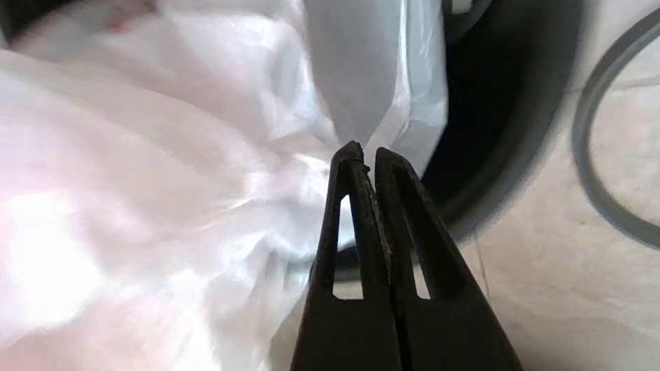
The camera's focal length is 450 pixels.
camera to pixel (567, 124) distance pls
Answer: Its depth is about 16.0 in.
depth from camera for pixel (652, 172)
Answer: Roughly 15.5 in from the viewpoint.
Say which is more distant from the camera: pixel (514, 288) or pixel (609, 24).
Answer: The farther one is pixel (514, 288).
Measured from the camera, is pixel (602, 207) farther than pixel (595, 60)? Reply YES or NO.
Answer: YES
